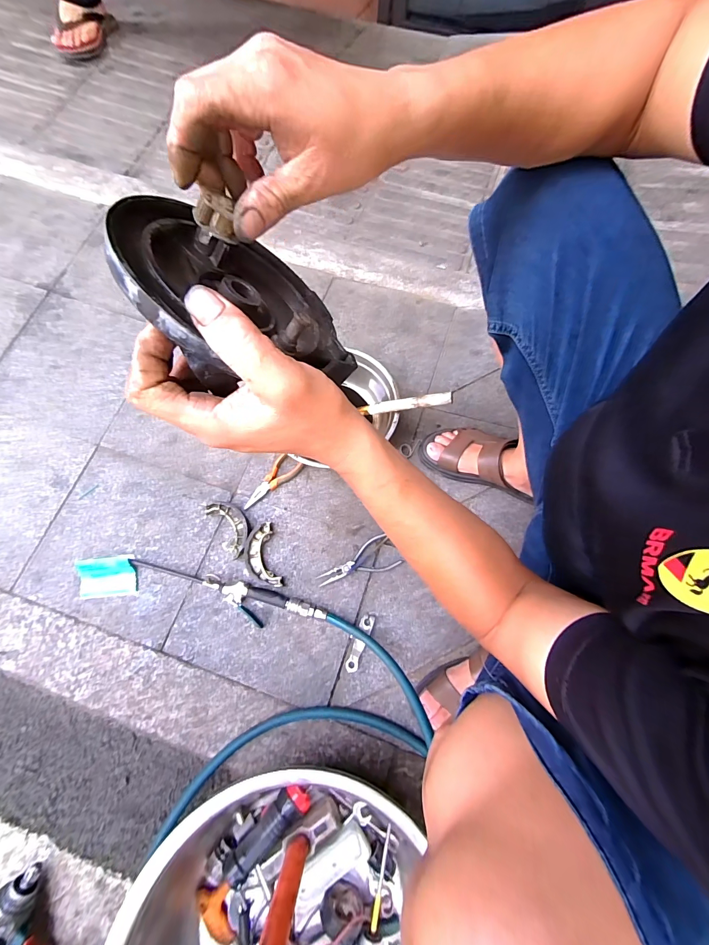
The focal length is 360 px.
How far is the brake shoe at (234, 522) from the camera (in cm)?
67.3
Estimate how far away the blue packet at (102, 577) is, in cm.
63.9
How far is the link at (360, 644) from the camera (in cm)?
60.8
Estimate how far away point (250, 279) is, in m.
0.221
